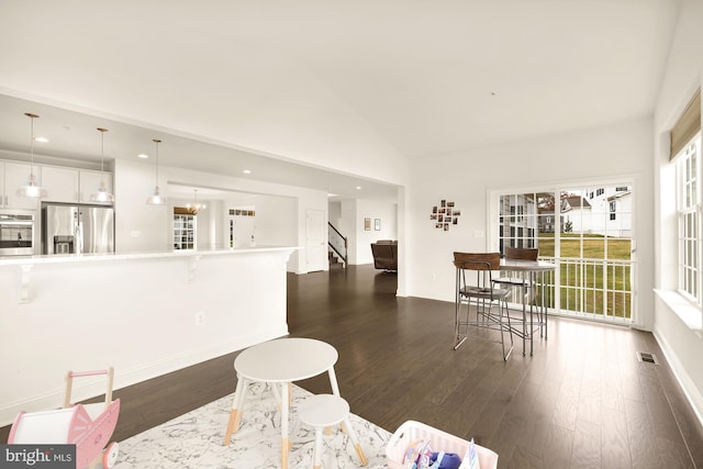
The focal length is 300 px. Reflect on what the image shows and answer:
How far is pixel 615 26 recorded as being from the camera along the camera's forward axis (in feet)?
8.21

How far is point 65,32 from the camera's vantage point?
2125mm

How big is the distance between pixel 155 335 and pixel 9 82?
6.67 ft

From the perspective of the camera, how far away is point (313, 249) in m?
9.12

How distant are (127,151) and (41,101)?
2729 millimetres

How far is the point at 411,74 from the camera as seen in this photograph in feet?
11.6

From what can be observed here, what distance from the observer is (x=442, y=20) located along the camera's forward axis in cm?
270

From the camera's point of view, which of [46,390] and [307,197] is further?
[307,197]

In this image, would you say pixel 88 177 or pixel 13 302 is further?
pixel 88 177

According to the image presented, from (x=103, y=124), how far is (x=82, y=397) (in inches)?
104

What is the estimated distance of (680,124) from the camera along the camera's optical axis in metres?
2.76

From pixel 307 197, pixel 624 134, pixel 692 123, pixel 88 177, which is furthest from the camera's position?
pixel 307 197

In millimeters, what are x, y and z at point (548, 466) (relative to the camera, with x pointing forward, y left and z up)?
(1588, -1027, -1207)

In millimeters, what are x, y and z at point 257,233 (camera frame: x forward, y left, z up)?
(9984, 3075, 36)

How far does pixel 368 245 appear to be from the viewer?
1131cm

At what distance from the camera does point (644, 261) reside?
373 centimetres

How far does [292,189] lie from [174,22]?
5600 mm

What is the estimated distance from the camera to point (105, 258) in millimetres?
2293

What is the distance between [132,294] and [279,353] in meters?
1.61

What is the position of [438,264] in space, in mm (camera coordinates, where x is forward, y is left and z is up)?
(5461, -1564, -531)

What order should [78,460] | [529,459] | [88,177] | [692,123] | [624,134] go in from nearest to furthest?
1. [78,460]
2. [529,459]
3. [692,123]
4. [624,134]
5. [88,177]

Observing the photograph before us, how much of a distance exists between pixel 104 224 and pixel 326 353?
4.96 metres
